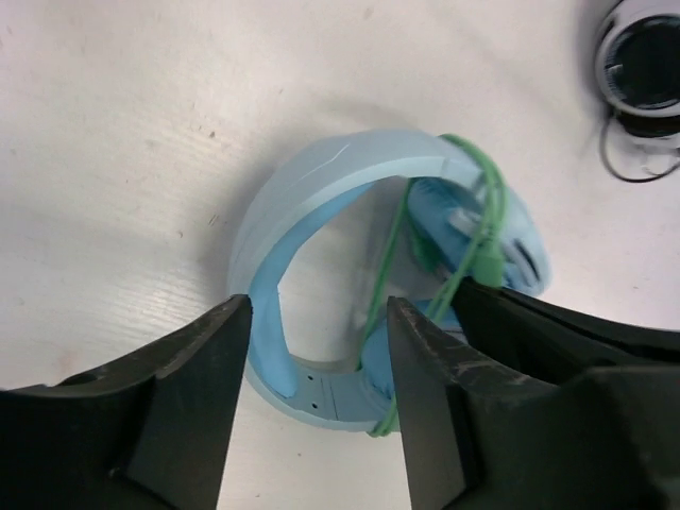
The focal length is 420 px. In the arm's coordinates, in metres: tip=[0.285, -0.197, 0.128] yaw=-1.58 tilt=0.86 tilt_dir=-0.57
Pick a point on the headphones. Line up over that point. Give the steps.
Headphones: at (336, 169)
Spot straight below the gripper: (263, 277)
Gap right in the image ≈ 0.028 m
Gap up in the image ≈ 0.048 m
Image right, in the arm's axes = (cos(yaw), sin(yaw)) = (cos(-1.58), sin(-1.58)) = (-0.009, -1.000)
Image up, in the arm's axes = (-sin(yaw), cos(yaw)) = (1.000, -0.009)
Move = gap right × image right + gap up × image up = 0.028 × (-0.009, -1.000) + 0.048 × (1.000, -0.009) = (0.048, -0.028) m
Target = tip + move = (0.285, -0.197) + (0.048, -0.028) = (0.333, -0.225) m
Distance to move = √(0.048² + (-0.028)²) = 0.056 m
Lined up before the move (within 0.02 m)? 0.056 ≥ 0.02, so no
